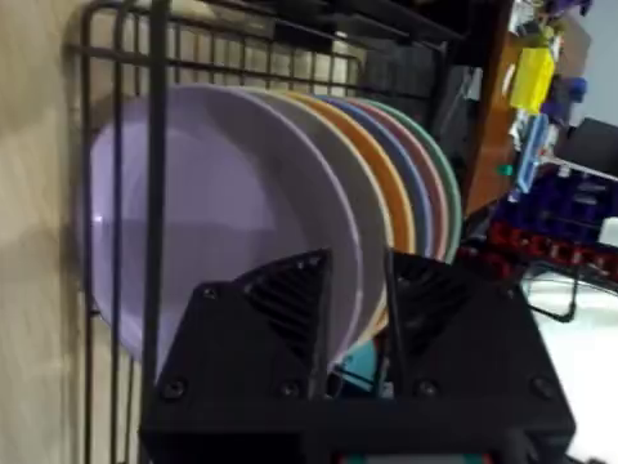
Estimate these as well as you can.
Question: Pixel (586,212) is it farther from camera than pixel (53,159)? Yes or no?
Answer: yes

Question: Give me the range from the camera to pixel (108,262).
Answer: about 275 mm

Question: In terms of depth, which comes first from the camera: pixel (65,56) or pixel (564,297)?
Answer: pixel (65,56)

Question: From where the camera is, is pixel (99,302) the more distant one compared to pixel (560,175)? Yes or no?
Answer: no

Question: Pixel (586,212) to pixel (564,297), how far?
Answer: about 2190 mm

